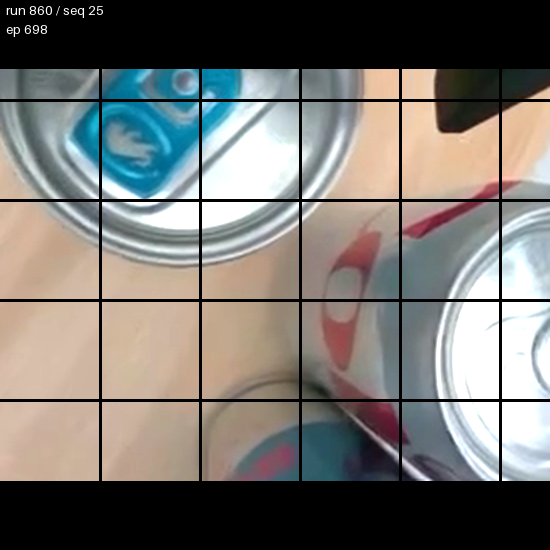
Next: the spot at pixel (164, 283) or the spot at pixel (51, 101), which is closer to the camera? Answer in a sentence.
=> It's the spot at pixel (51, 101).
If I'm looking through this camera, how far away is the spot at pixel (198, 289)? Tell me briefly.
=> 8.8 inches or so.
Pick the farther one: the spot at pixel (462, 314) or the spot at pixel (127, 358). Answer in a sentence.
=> The spot at pixel (127, 358) is the more distant one.
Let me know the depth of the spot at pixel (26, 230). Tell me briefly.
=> Approximately 8.4 inches.
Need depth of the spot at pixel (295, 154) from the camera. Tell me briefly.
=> Depth: 3.5 inches.
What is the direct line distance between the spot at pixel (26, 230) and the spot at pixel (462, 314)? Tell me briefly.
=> About 6.1 inches apart.
